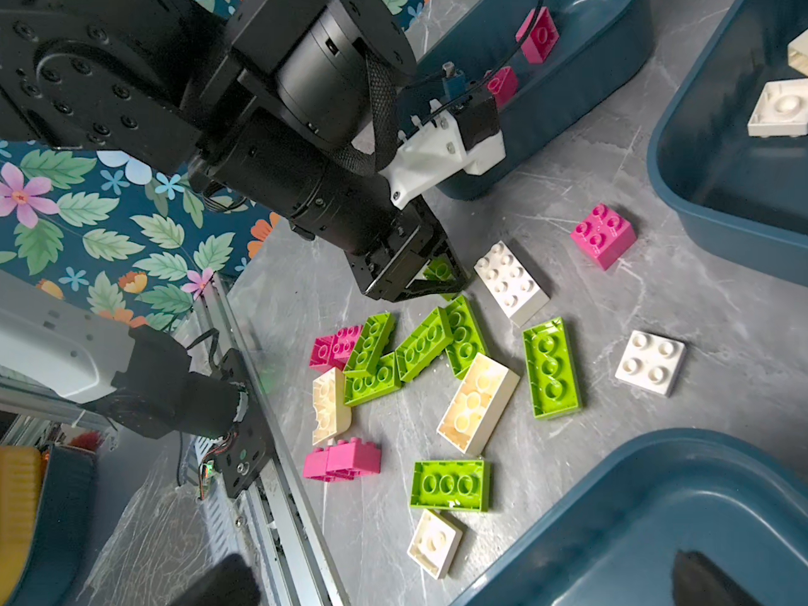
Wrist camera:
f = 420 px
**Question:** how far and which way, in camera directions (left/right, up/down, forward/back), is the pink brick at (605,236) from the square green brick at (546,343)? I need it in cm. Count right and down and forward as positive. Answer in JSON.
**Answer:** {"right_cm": 3.9, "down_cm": -7.0, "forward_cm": -0.9}

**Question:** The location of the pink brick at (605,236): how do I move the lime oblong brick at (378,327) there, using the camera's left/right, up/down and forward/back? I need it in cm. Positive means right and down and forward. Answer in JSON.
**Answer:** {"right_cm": 17.9, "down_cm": -5.9, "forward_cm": -11.4}

